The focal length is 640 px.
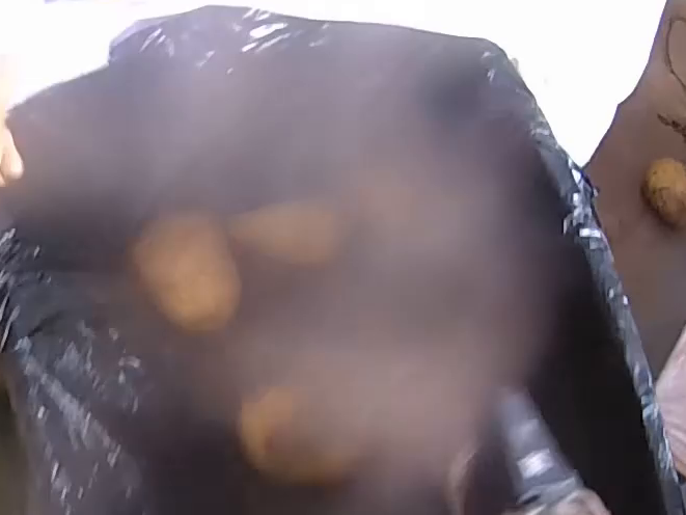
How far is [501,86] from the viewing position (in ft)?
1.25

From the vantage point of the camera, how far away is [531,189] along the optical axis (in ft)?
1.23

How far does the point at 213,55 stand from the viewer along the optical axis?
0.42 meters

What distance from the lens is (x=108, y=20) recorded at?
38.0 centimetres

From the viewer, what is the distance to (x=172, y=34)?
38.2 centimetres

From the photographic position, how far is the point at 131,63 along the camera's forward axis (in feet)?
1.27

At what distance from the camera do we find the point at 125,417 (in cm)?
40.7

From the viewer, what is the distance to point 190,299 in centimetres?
52.4

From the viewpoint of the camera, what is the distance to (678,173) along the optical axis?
637 millimetres
